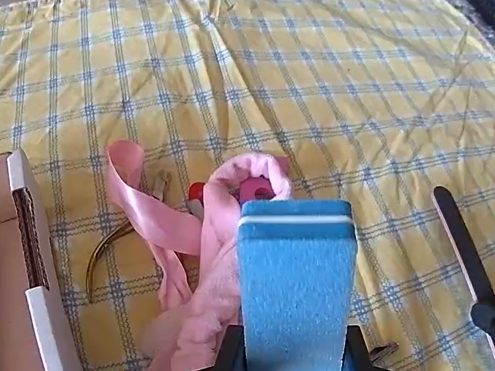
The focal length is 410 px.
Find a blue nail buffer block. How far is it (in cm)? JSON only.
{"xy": [294, 299], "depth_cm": 9.4}
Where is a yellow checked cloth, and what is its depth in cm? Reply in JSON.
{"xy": [294, 74], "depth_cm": 34.1}
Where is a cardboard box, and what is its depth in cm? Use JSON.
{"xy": [24, 233], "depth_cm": 16.9}
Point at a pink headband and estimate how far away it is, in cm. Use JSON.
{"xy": [211, 296], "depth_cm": 20.5}
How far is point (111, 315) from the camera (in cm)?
21.3
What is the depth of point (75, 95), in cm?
26.8
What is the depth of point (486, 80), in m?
0.44
